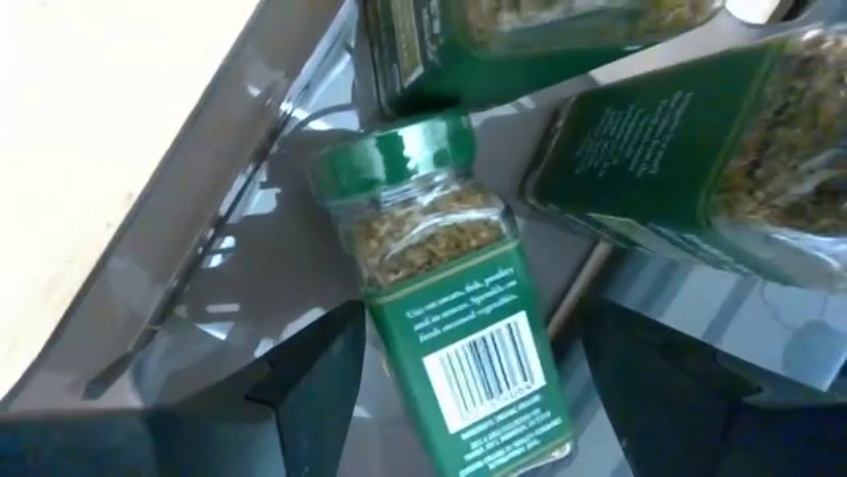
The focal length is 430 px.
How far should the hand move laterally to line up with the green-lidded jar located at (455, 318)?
Left 0.3cm

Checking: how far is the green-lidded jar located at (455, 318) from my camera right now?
10.2cm

